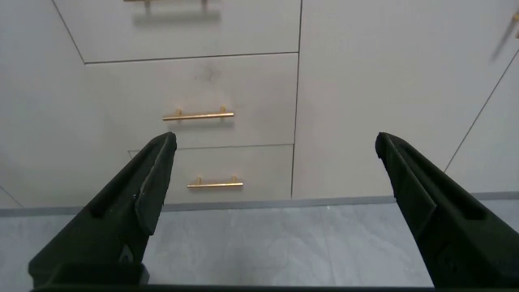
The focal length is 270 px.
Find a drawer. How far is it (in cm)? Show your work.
Location: (122, 31)
Endpoints: (70, 31), (298, 31)
Size in the image = 298 − 70 = 228 px
Actual size ≈ 38.2 cm
Distance = focal length × actual size ÷ size in the image = 270 × 38.2 ÷ 228 = 45.2 cm
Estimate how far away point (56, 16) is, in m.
0.423
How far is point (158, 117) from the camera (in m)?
0.557
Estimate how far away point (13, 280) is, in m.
0.728
